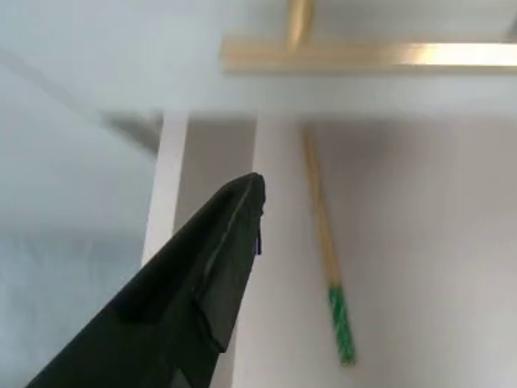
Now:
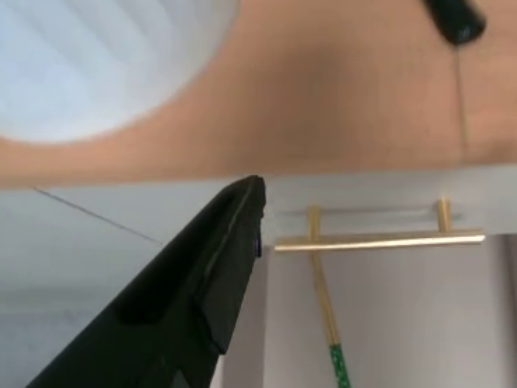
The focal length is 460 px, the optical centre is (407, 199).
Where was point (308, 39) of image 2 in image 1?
out of view
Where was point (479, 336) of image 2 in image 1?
out of view
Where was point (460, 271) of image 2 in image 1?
[506, 198]
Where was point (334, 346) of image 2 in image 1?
[333, 288]
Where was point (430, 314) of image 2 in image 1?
[464, 253]
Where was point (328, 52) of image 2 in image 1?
out of view
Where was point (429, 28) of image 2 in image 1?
out of view
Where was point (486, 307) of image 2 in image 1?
out of view
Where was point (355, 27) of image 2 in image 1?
out of view
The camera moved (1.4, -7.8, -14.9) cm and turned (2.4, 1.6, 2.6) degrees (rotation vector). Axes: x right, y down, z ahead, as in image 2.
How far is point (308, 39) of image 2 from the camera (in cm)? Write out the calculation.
In image 1: out of view, so can't triangulate
Depth by eye ~ 22.6 cm
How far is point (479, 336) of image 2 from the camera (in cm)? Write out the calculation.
In image 1: out of view, so can't triangulate
Depth by eye ~ 56.7 cm
